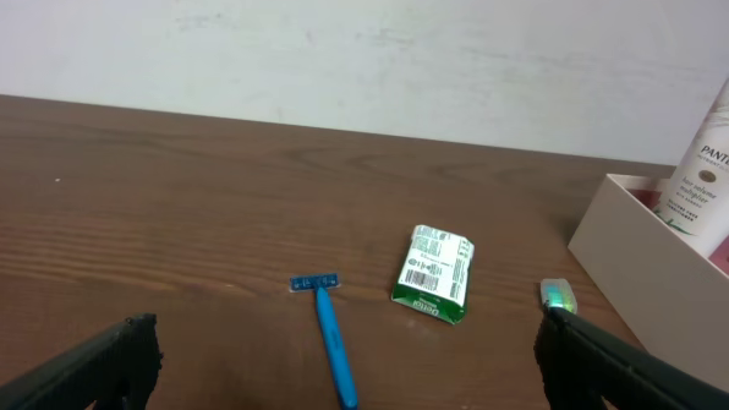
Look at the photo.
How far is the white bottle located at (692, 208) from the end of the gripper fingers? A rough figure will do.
34 cm

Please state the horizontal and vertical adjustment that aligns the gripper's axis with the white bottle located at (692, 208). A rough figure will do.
27 cm right, then 7 cm down

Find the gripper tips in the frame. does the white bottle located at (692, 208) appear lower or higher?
higher

